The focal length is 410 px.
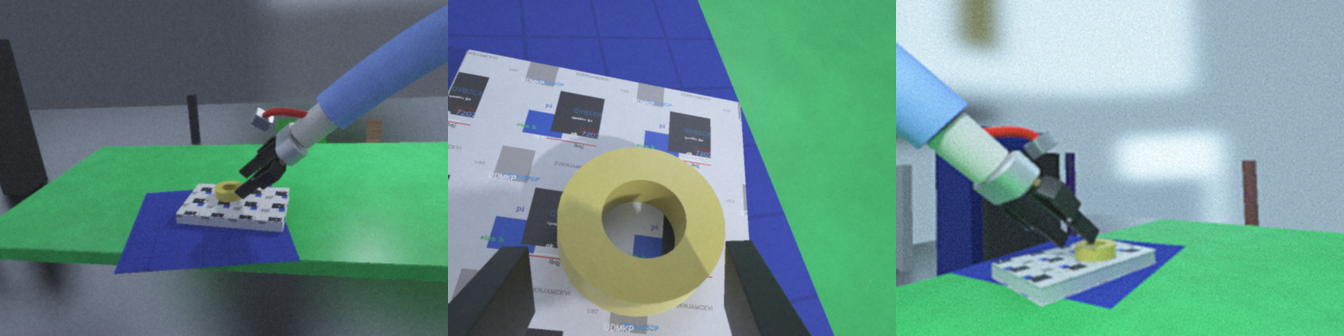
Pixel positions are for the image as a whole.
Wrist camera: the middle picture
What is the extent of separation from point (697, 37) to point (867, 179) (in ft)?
0.463

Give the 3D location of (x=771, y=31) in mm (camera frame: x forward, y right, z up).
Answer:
(301, 73, 100)

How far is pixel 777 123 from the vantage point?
251 millimetres

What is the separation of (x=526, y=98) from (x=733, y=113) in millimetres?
104

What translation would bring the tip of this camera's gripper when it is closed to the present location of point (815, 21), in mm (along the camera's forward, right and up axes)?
(192, 125, 149)

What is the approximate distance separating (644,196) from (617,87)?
2.60 inches

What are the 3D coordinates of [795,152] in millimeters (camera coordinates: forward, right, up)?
(243, 73, 9)

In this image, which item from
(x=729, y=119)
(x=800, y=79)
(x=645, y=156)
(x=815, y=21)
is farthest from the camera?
(x=815, y=21)

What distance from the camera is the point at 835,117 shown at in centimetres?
26.7

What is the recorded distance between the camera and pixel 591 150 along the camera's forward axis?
0.185 meters

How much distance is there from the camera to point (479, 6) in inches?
9.69

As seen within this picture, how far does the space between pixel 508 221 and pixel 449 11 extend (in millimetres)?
152

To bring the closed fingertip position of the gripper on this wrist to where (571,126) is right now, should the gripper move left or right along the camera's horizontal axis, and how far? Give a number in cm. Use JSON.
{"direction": "left", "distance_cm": 3.3}

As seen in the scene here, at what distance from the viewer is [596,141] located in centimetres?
18.9

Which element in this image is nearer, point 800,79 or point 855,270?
point 855,270

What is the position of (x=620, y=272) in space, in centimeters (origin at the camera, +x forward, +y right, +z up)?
(13.9, -1.7, -3.6)

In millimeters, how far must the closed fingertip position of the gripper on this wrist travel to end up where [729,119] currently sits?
113

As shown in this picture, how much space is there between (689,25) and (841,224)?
16.2 centimetres

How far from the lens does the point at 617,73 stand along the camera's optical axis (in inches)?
9.57

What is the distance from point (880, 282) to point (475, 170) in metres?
0.199

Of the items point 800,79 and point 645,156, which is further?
point 800,79

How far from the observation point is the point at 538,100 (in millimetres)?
193

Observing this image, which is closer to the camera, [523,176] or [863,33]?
[523,176]

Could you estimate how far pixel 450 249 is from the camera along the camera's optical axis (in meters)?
0.149

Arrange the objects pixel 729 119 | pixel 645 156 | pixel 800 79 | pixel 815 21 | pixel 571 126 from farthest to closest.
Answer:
1. pixel 815 21
2. pixel 800 79
3. pixel 729 119
4. pixel 571 126
5. pixel 645 156

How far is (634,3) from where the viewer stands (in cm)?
28.1
